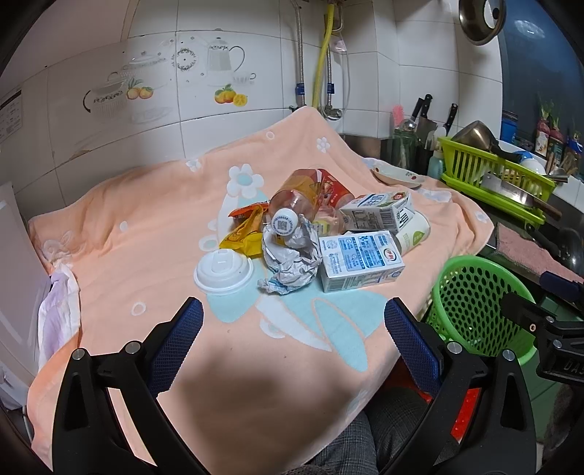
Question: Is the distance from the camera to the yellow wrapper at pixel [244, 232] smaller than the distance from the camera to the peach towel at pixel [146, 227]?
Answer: Yes.

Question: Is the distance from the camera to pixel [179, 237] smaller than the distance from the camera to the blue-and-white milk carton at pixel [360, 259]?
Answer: No.

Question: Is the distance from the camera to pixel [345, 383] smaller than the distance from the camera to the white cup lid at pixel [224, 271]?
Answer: Yes.

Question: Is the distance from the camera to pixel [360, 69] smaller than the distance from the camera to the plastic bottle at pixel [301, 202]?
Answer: No.

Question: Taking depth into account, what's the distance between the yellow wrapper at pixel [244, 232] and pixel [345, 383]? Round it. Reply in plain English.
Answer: The actual distance between the yellow wrapper at pixel [244, 232] and pixel [345, 383] is close to 26 cm.

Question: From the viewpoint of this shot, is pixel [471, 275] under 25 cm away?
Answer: No.

